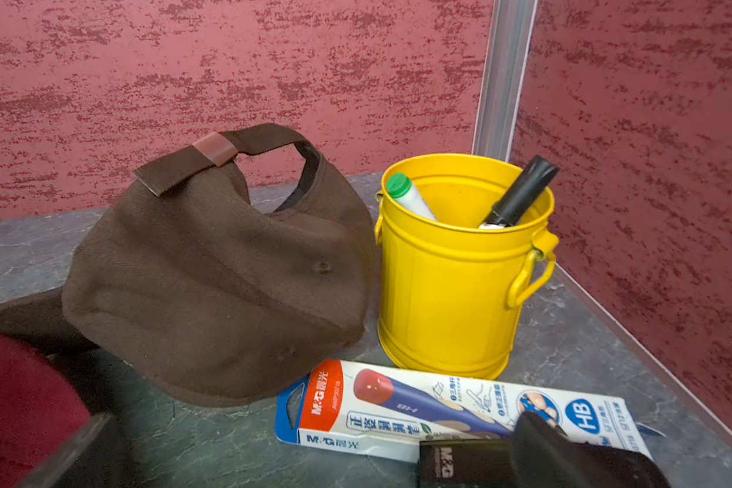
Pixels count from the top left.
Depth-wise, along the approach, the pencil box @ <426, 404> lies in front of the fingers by 4.0 inches.
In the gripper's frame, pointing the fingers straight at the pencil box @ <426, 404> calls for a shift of 2.4 inches to the right and 4.3 inches down.
